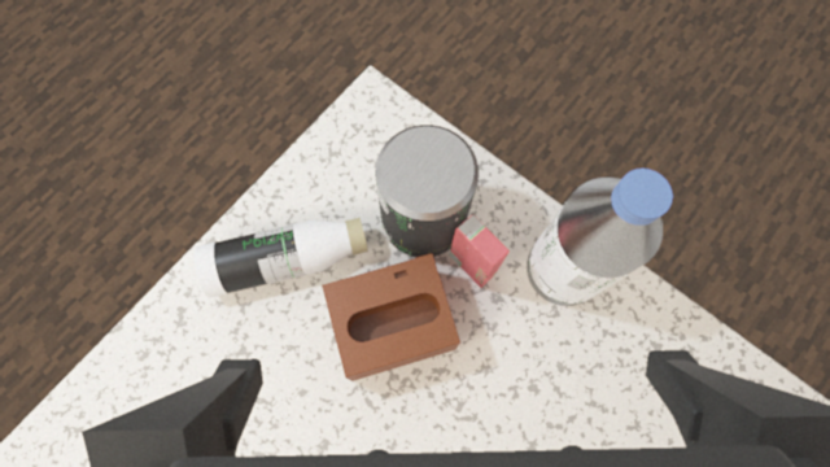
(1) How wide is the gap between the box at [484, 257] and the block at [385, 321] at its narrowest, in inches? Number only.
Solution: 0.8
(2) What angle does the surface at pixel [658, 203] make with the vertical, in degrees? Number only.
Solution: 90
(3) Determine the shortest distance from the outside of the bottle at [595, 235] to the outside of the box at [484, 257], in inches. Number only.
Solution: 1.1
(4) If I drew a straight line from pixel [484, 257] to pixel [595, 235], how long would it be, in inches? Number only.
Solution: 3.5
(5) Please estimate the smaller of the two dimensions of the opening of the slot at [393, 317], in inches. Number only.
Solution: 0.9
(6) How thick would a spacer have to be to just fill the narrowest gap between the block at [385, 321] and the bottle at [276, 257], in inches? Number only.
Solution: 0.8
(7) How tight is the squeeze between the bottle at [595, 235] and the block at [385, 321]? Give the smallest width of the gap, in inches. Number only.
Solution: 3.1
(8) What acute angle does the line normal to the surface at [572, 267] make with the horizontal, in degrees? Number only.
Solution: 0
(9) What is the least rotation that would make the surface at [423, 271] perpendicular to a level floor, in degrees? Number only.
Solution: 90
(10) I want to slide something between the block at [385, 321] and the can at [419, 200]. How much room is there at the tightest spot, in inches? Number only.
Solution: 0.4
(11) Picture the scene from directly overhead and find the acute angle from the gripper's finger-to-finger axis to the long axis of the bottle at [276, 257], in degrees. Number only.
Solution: 13
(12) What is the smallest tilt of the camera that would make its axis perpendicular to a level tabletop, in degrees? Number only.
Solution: 17
